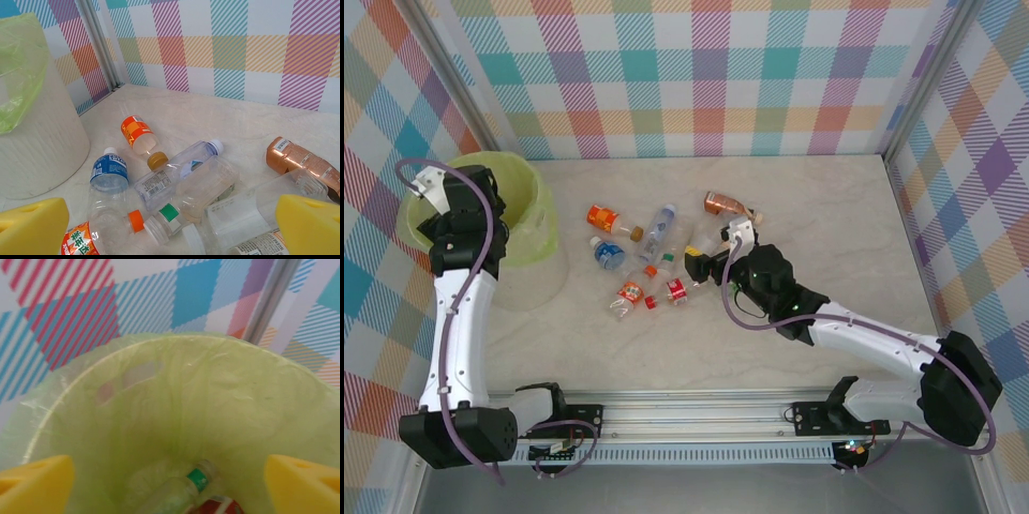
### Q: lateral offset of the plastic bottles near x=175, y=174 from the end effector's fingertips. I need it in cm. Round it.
1 centimeter right

